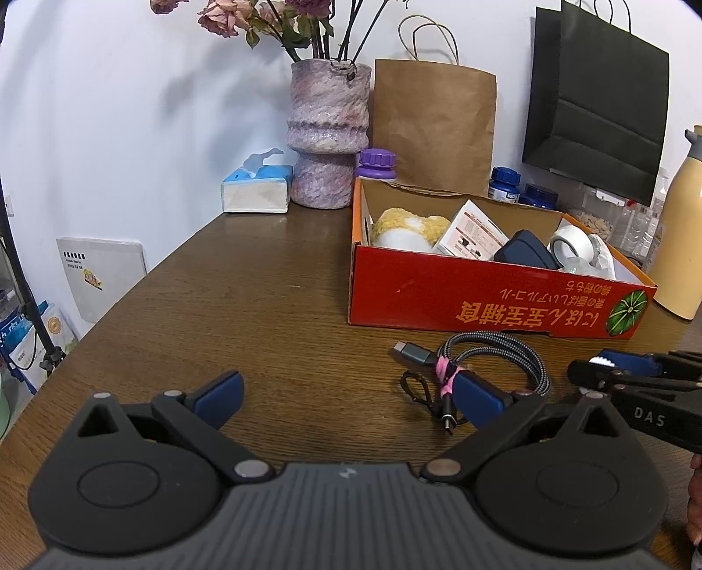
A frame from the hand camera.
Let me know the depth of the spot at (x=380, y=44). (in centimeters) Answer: 46.1 centimeters
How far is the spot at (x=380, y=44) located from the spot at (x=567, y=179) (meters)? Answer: 0.423 meters
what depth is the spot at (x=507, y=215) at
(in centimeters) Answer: 43.5 centimeters
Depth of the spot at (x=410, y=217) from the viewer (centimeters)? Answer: 33.8 centimeters
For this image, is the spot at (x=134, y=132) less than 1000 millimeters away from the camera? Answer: yes
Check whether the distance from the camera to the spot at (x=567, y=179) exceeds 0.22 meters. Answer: yes
